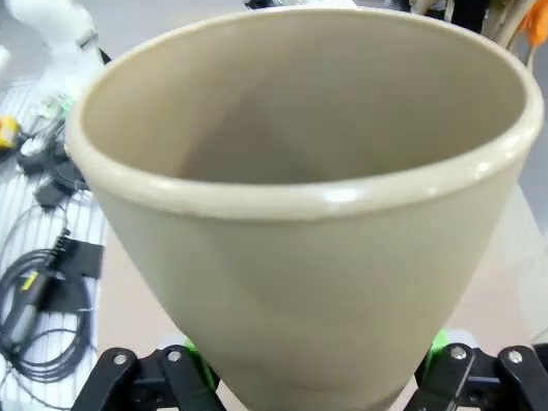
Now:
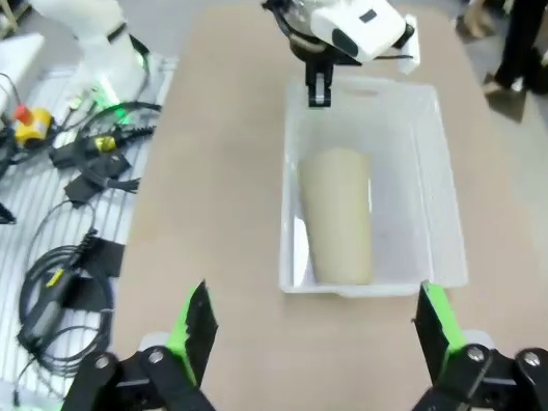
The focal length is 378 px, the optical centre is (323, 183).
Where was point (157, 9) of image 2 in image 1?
[107, 29]
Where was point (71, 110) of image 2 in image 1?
[38, 117]
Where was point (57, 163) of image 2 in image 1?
[25, 169]
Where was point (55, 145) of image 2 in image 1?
[23, 152]
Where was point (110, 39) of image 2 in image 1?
[81, 47]
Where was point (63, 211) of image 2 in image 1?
[33, 216]
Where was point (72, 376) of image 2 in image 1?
[52, 380]
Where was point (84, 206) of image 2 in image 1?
[54, 209]
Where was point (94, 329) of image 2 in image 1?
[72, 331]
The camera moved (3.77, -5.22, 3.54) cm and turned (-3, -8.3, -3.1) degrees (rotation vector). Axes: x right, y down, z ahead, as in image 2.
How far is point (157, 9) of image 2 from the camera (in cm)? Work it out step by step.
In image 1: (107, 29)
Lens distortion: too large to triangulate
Estimated depth ≈ 215.7 cm
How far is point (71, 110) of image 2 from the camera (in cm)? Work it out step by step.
In image 1: (38, 117)
Lens distortion: too large to triangulate
Estimated depth ≈ 68.9 cm
